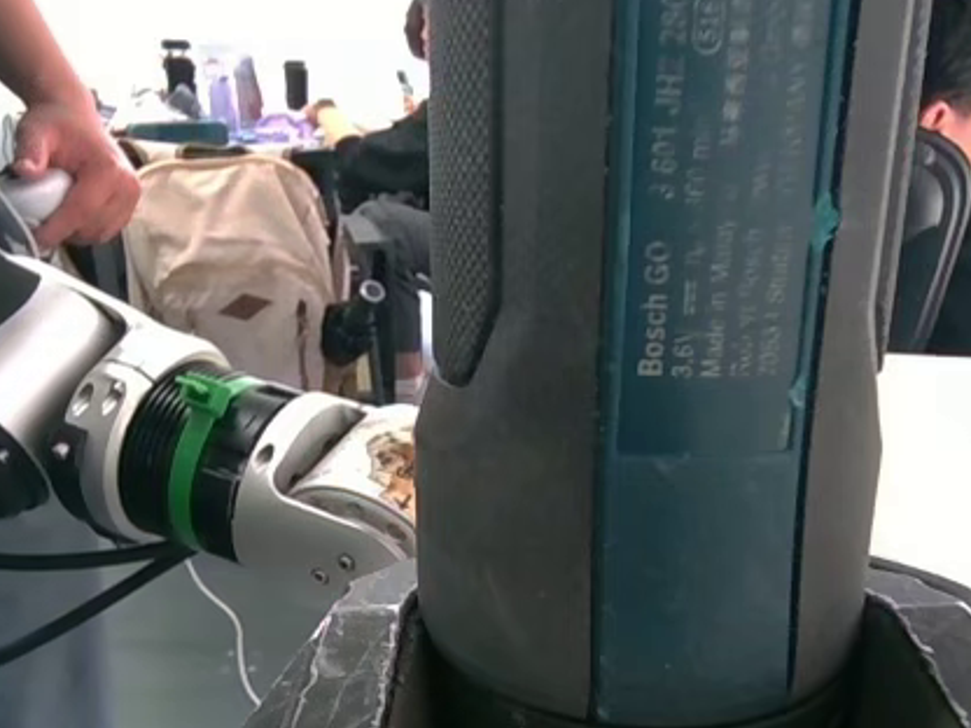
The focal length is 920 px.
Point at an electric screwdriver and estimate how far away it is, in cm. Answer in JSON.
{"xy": [673, 108], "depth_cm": 5.7}
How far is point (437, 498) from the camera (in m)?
0.071
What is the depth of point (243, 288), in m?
1.142
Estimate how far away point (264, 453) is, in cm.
24.8
